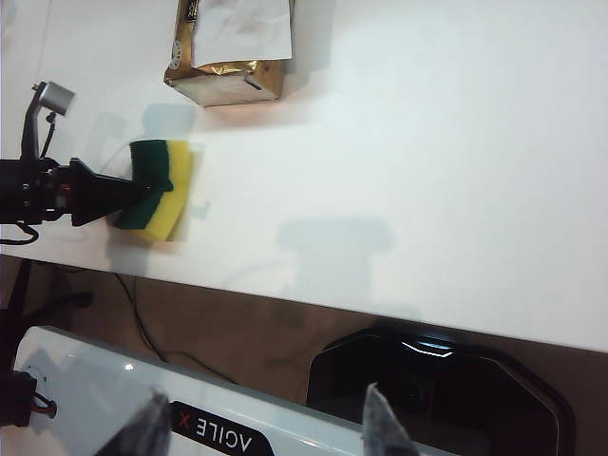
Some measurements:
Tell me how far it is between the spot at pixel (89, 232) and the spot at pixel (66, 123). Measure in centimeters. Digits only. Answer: 16.8
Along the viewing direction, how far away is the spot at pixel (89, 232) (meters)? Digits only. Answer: 0.514
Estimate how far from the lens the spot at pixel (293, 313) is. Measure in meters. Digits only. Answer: 1.295
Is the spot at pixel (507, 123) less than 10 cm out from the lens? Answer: no
